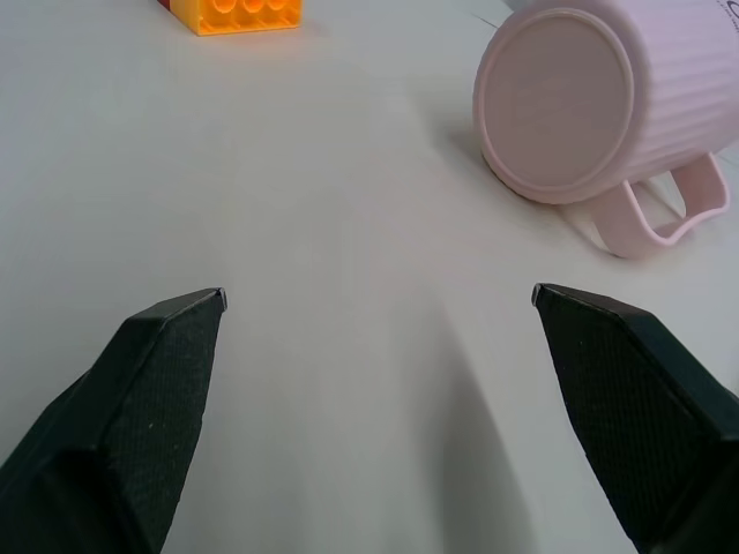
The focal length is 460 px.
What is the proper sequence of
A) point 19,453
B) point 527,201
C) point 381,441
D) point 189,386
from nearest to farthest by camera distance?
point 19,453 < point 189,386 < point 381,441 < point 527,201

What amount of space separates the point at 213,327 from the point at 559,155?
0.15m

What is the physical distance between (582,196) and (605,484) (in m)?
0.14

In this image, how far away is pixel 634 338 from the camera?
2.69 inches

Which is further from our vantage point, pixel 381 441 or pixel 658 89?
pixel 658 89

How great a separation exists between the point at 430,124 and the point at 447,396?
158 millimetres

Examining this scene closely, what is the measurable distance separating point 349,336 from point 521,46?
13.2cm

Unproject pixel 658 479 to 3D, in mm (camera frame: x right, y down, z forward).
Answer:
(41, 28, 62)

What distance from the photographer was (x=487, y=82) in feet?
0.63

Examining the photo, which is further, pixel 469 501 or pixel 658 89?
pixel 658 89

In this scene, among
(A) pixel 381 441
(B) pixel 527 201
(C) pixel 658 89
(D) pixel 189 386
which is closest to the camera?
(D) pixel 189 386

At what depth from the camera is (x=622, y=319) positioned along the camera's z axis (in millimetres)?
72

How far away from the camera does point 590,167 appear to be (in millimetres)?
173

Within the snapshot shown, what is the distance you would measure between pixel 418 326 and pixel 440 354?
0.036 ft

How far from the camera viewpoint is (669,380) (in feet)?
0.20

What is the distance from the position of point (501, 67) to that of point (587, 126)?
0.04 metres

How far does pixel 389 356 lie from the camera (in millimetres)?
128

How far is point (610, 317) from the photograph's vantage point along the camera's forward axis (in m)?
0.07

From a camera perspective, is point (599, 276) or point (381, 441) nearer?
point (381, 441)

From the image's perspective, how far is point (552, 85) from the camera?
17.2 centimetres

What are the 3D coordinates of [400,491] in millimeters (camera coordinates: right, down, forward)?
(8, 49, 103)

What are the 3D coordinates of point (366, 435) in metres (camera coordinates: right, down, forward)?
(0.001, 0.039, 0.111)

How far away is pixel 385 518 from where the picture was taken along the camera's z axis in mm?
99
